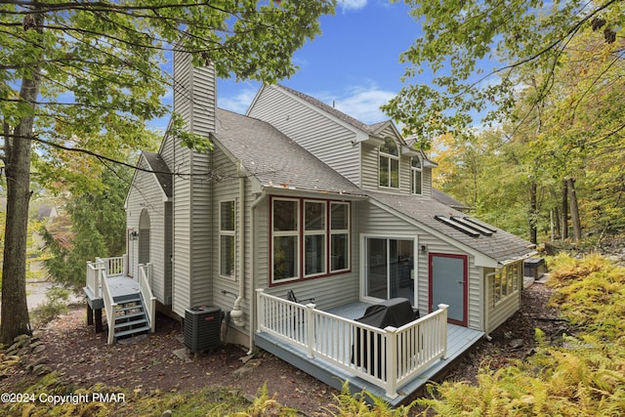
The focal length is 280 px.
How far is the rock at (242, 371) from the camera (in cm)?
554.7
